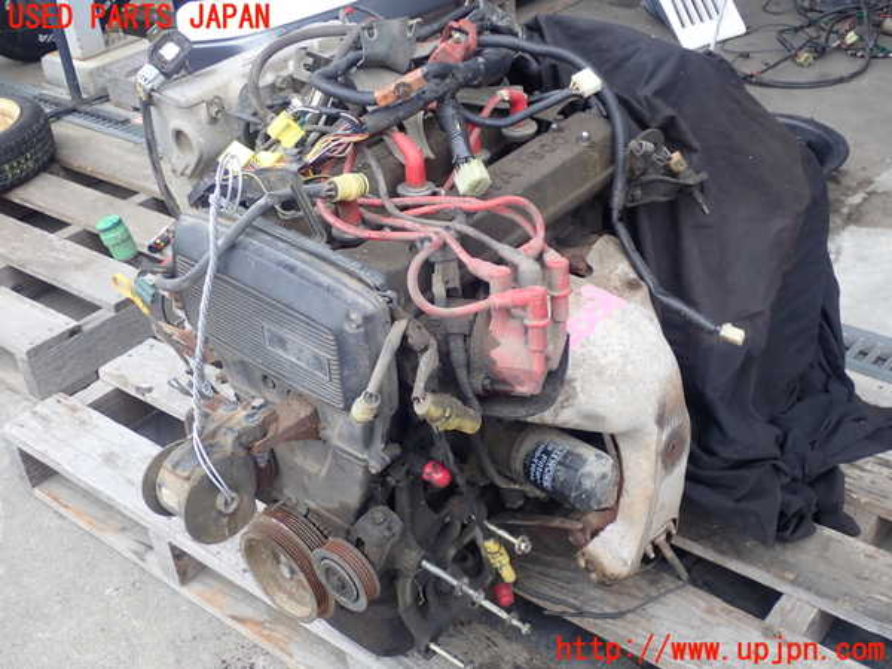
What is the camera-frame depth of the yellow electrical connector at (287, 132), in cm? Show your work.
Opposite edges: (272, 118), (300, 141)
True span across the line of sight ≈ 3.9 cm
Span in the image = sqrt((300 - 272)^2 + (141 - 118)^2) = 36 px
Focal length ≈ 1030 px
Distance from the camera = focal length * true span / span in the image = 1030 * 3.9 / 36 = 111.6 cm
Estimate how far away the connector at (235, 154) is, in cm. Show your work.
Opposite edges: (225, 148), (250, 163)
True span across the line of sight ≈ 3.1 cm
Span in the image = sqrt((250 - 225)^2 + (163 - 148)^2) = 29 px
Distance from the camera = focal length * true span / span in the image = 1030 * 3.1 / 29 = 110.1 cm
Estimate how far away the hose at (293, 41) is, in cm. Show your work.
Opposite edges: (354, 23), (261, 120)
True span across the line of sight ≈ 16.3 cm
Span in the image = sqrt((354 - 261)^2 + (120 - 23)^2) = 134 px
Distance from the camera = focal length * true span / span in the image = 1030 * 16.3 / 134 = 125.3 cm
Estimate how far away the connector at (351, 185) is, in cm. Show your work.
Opposite edges: (328, 182), (369, 182)
True span across the line of sight ≈ 4.1 cm
Span in the image = 369 - 328 = 41 px
Distance from the camera = focal length * true span / span in the image = 1030 * 4.1 / 41 = 103.0 cm
